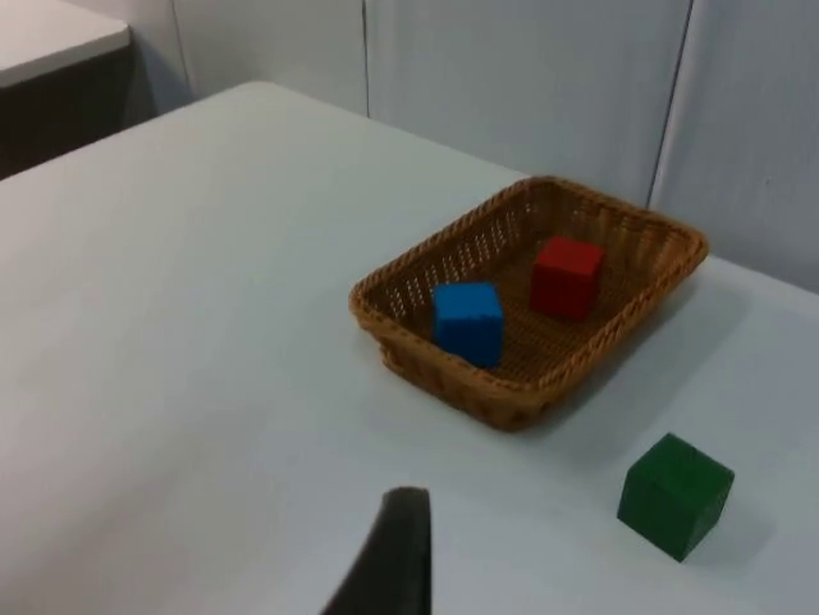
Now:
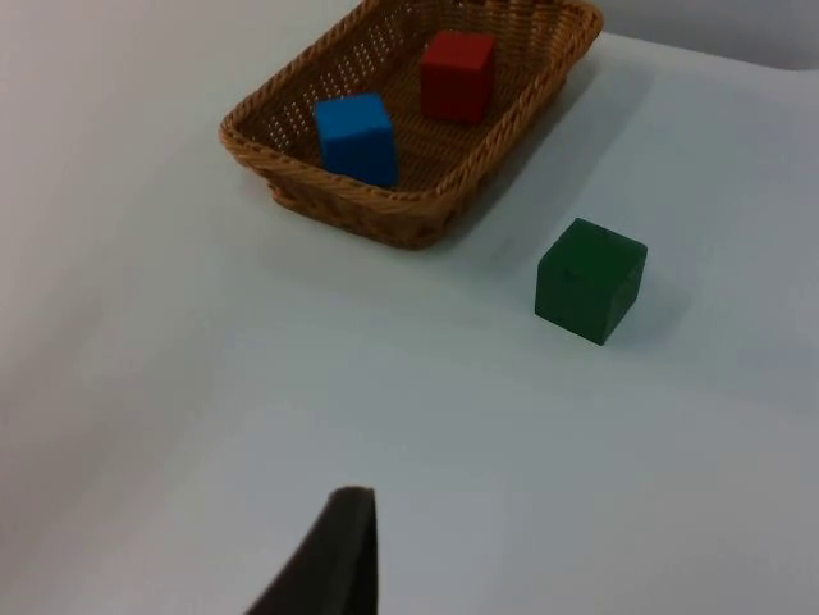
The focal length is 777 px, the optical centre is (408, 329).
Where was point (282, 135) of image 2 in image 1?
[400, 305]
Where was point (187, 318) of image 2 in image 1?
[290, 461]
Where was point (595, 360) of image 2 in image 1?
[673, 576]
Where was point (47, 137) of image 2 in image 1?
[193, 273]
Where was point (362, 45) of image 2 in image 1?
[483, 235]
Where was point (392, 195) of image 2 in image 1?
[496, 381]
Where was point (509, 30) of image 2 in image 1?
[619, 241]
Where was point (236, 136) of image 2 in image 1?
[363, 303]
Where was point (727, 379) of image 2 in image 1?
out of view
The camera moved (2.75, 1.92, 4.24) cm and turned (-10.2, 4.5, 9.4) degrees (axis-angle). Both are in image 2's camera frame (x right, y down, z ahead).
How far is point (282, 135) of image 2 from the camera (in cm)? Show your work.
Match in image 1: (400, 305)
Lens distortion: small
Corrected for the turn = (400, 305) rotated by (10.2, -4.5, -9.4) degrees = (323, 171)
Parallax in x = 323 - 282 = 41 px
Pixels from centre = 323 - 408 = -85 px
Depth = (focal length · move right - pixels from centre · move ahead) / parallax = (777 · 2.75 - (-85) · 4.24) / 41 = (2136.75 - (-360.4)) / 41 = 2497.15 / 41 = 60.9 cm
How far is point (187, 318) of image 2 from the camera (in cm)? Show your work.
Match in image 1: (290, 461)
Lens distortion: small
Corrected for the turn = (290, 461) rotated by (10.2, -4.5, -9.4) degrees = (241, 345)
Parallax in x = 241 - 187 = 54 px
Pixels from centre = 241 - 408 = -167 px
Depth = (focal length · move right - pixels from centre · move ahead) / parallax = (777 · 2.75 - (-167) · 4.24) / 54 = (2136.75 - (-708.08)) / 54 = 2844.83 / 54 = 52.7 cm
